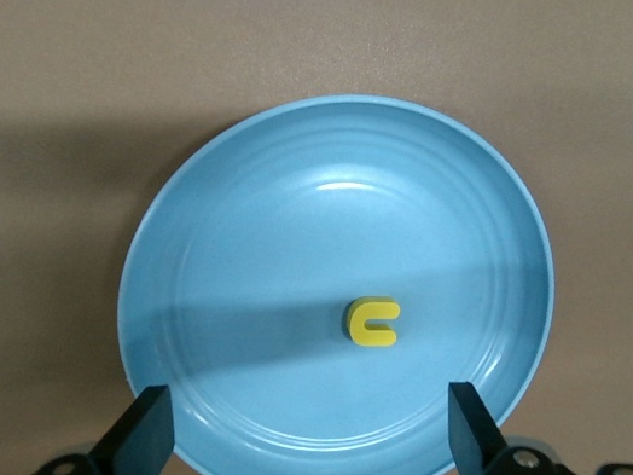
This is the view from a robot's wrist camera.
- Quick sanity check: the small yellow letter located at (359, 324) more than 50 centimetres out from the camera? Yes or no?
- No
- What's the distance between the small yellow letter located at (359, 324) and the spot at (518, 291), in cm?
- Estimated: 8.1 centimetres.
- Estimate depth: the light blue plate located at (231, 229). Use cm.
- Depth: 21.1 centimetres.
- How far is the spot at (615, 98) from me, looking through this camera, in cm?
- Roughly 22.4 centimetres.
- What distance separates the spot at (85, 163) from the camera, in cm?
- Close to 20.2 centimetres.
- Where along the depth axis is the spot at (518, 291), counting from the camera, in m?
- I'd estimate 0.227 metres.
